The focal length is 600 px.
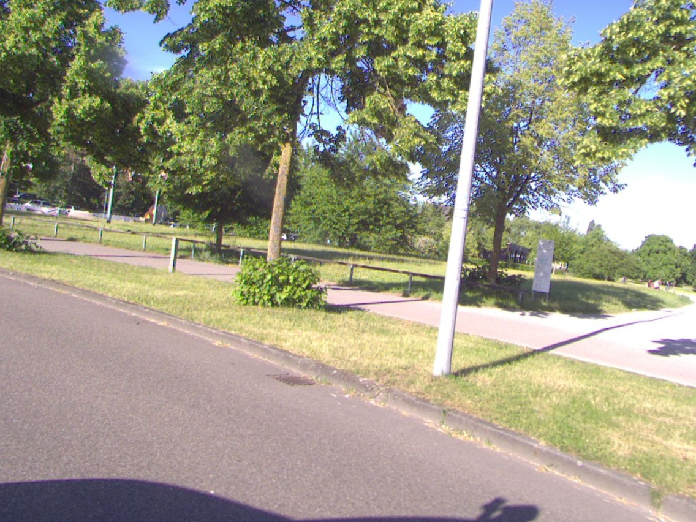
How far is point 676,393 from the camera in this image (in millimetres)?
8062

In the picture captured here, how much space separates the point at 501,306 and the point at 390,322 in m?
6.09

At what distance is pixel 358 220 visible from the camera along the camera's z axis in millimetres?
48362

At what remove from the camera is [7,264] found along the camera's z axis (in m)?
13.9

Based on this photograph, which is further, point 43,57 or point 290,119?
point 43,57

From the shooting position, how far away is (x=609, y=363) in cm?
987

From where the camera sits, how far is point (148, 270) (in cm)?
1684

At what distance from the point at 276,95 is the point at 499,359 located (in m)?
5.35

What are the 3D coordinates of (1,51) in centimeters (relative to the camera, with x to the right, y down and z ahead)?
(-814, -478, 1473)

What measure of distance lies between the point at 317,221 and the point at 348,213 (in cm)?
312

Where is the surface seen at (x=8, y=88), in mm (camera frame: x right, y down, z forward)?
(-8504, -4180, 15687)

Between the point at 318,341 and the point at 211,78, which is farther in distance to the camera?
the point at 211,78

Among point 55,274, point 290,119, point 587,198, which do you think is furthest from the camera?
point 587,198

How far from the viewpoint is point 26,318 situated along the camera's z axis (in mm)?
8304

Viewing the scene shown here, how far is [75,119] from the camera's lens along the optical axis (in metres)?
15.8

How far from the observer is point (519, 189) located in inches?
707

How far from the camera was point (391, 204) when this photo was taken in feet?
157

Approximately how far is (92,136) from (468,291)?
1145cm

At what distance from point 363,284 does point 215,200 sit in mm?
6890

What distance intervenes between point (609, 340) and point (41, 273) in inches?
471

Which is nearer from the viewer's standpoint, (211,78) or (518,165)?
(211,78)

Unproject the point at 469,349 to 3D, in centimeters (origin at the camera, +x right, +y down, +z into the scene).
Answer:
(197, 138, 970)

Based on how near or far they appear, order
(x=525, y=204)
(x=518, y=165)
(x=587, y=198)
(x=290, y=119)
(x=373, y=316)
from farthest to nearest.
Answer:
(x=525, y=204), (x=587, y=198), (x=518, y=165), (x=373, y=316), (x=290, y=119)
